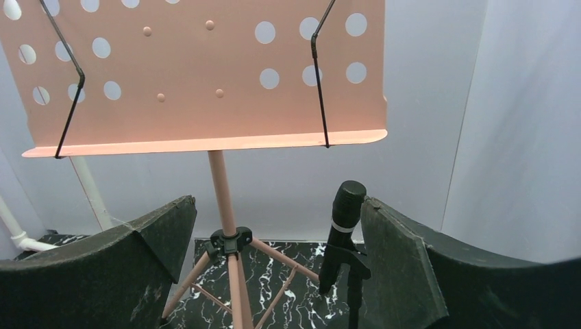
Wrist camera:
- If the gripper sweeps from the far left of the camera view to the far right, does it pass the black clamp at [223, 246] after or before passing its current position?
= before
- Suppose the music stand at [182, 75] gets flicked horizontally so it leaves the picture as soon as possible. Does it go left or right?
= left
